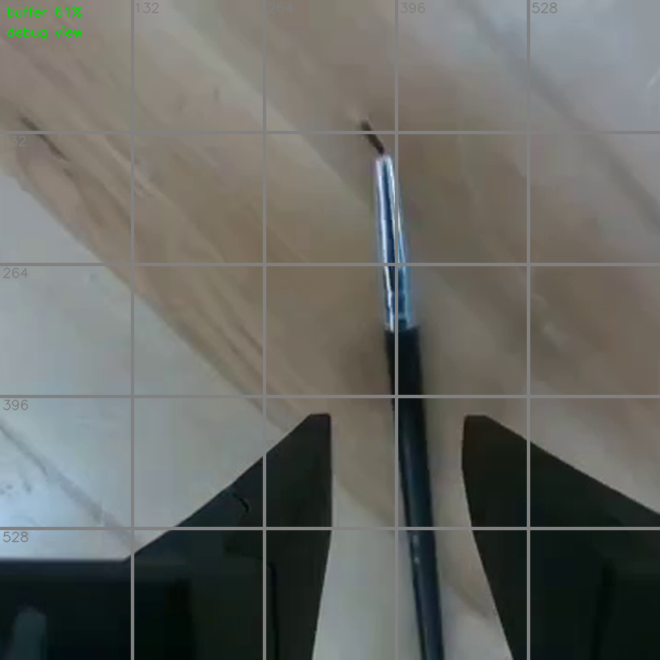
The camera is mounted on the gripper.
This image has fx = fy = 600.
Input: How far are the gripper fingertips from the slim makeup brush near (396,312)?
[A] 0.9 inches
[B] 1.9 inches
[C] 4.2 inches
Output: A
